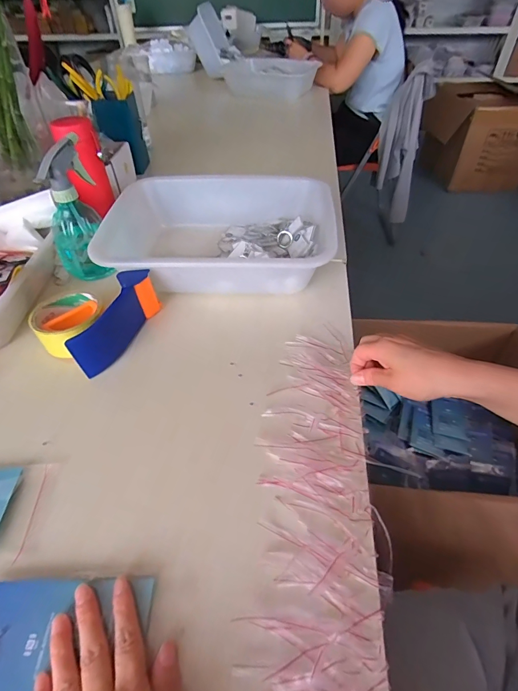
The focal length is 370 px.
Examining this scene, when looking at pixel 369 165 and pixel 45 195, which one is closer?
pixel 45 195

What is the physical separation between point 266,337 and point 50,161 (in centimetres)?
36.2

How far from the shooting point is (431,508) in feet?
2.358

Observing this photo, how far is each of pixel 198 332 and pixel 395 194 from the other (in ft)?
5.186

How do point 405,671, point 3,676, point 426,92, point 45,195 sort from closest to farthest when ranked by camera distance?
point 3,676, point 405,671, point 45,195, point 426,92

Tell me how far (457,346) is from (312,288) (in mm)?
680

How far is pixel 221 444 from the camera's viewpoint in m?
0.386

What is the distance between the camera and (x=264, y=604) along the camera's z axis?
0.932ft

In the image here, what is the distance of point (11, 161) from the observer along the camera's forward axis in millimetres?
578

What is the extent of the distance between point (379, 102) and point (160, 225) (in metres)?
1.359

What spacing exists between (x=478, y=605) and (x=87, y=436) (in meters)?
0.474

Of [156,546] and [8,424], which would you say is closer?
[156,546]

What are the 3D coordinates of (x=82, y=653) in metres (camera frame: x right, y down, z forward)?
(-0.121, 0.212, 0.254)

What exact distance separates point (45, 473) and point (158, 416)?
0.390ft

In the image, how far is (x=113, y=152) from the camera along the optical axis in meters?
0.771

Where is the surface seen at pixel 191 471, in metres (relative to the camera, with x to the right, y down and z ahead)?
(-0.068, 0.126, 0.368)

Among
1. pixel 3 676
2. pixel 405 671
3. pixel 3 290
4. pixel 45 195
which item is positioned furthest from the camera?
pixel 45 195

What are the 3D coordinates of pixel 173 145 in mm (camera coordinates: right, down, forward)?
(-330, -766, 1416)

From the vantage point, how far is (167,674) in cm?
25.2

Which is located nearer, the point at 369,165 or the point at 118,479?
the point at 118,479

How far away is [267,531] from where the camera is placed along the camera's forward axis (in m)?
0.321

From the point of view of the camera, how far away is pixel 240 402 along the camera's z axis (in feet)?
1.366

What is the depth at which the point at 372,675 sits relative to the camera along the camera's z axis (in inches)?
10.09
